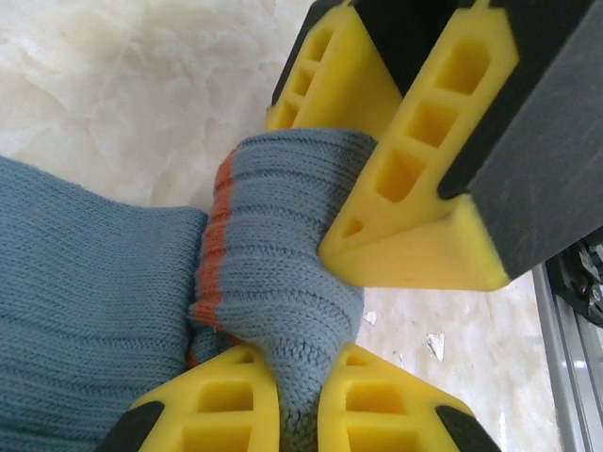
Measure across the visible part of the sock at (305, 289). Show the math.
Physical size ≈ 4.1 cm
Endpoints: (200, 269), (363, 300)
Size in pixels = √((363 - 200)² + (300 - 269)²) = 166 px
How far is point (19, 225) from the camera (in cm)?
9.1
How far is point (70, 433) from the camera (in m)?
0.081
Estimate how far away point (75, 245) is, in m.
0.098
